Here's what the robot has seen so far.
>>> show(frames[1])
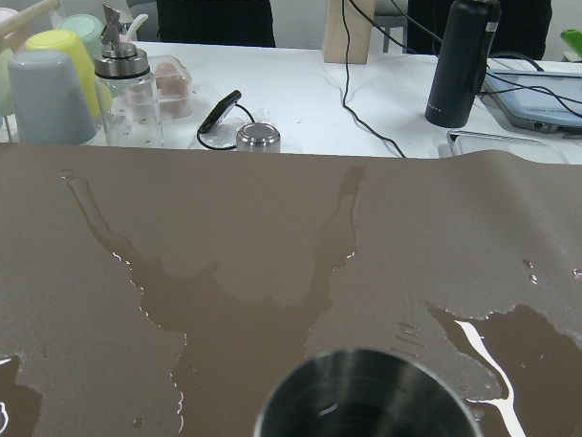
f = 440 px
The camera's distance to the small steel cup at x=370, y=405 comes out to 4.3 inches.
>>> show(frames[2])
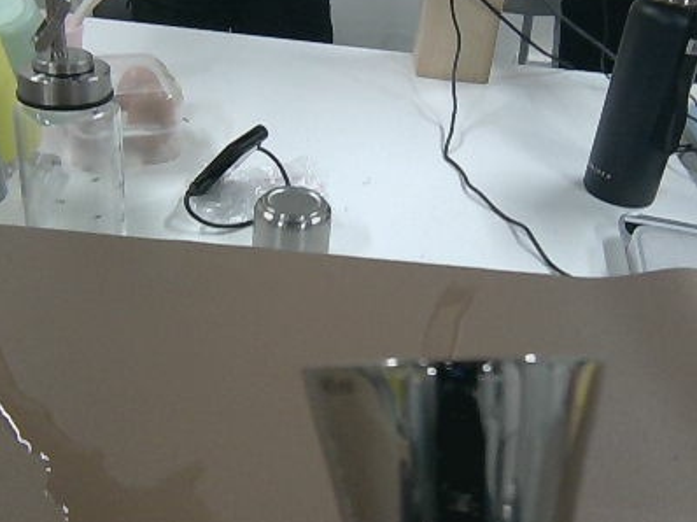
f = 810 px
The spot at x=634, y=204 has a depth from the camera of 29.9 inches.
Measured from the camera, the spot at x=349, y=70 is 39.3 inches away.
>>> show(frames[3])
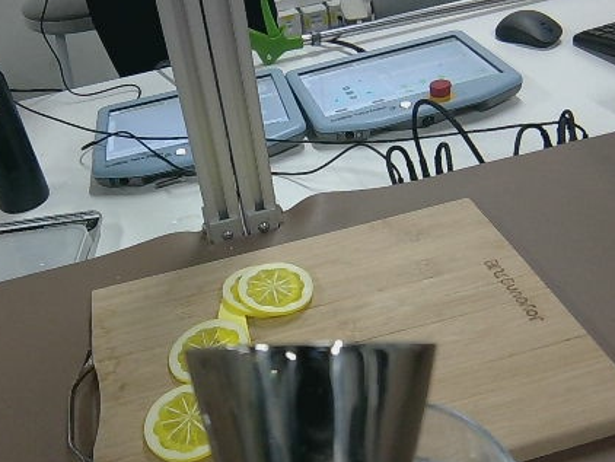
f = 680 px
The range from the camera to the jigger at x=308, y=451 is 4.2 inches.
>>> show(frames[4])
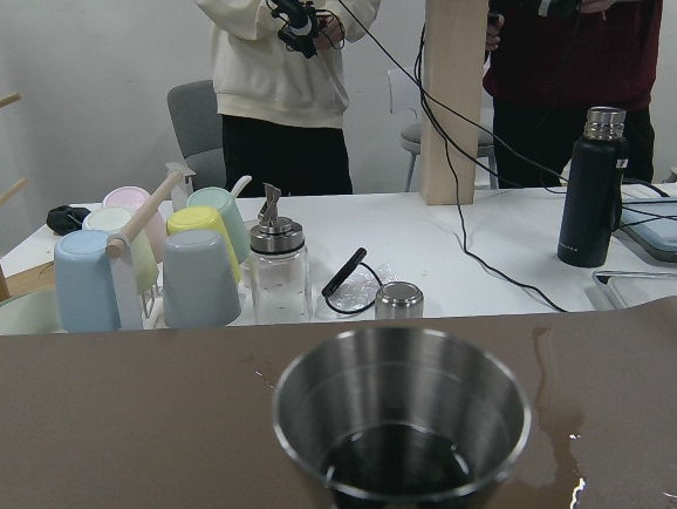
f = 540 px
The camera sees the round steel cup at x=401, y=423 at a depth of 9.1 inches.
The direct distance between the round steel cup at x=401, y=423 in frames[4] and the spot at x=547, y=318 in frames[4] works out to 11.5 inches.
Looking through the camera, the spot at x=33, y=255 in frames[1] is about 11.7 inches away.
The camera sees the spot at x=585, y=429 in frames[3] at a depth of 15.8 inches.
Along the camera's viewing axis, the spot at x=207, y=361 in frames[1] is 9.3 inches out.
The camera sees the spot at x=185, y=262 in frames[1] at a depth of 11.7 inches.
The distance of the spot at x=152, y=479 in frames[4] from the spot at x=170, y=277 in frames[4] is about 8.5 inches.
